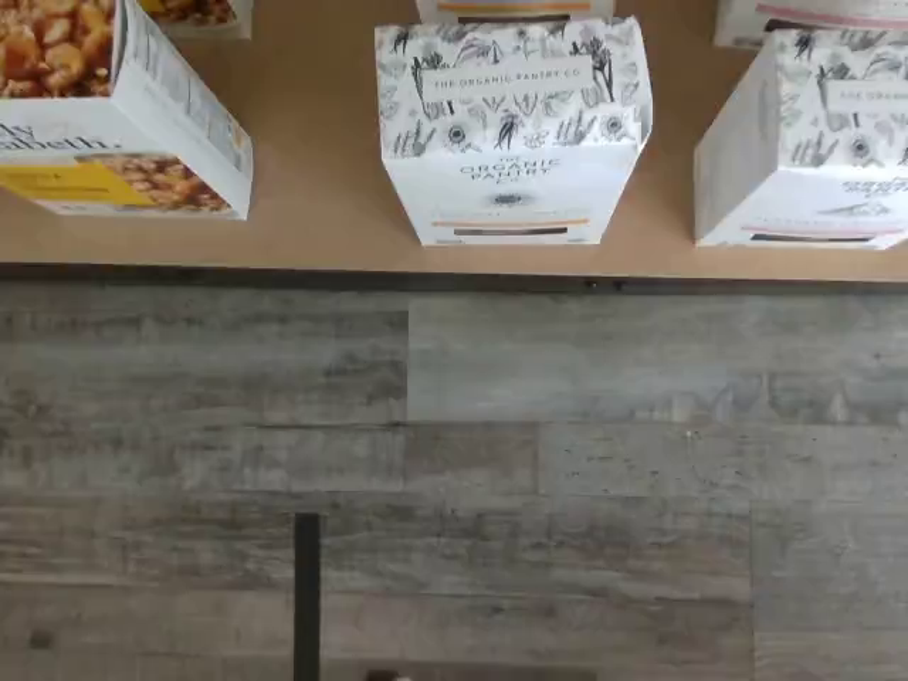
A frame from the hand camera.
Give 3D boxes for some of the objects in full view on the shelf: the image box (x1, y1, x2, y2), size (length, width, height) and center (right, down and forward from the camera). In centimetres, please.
white patterned box: [376, 20, 653, 245], [12.1, 6.4, 19.2], [3.2, -10.1, 47.8] cm

